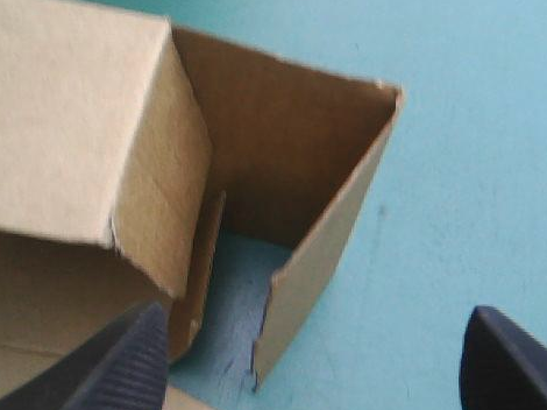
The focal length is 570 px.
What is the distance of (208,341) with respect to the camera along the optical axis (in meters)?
0.378

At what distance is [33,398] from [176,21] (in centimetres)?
44.0

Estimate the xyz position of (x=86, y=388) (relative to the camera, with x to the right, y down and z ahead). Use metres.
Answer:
(-0.027, 0.027, 0.087)

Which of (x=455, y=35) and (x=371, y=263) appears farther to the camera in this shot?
(x=455, y=35)

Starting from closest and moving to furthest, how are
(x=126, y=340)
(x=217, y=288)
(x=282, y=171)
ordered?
(x=126, y=340) → (x=282, y=171) → (x=217, y=288)

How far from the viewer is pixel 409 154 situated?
0.447 m

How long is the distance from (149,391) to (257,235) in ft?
0.948

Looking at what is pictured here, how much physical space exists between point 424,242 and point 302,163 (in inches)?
6.49

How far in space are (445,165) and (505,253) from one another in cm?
8.0

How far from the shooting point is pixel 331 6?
0.500 metres

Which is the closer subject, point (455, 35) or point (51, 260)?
point (51, 260)

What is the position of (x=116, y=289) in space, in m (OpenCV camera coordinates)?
(-0.102, 0.055, 0.388)

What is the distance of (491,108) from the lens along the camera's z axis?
47.0cm

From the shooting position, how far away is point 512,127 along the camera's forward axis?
1.525 ft

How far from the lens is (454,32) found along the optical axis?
501mm

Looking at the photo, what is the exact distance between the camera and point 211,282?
39.3 cm

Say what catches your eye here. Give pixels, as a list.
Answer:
- raised wall (56, 115)

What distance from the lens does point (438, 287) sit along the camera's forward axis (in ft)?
1.328
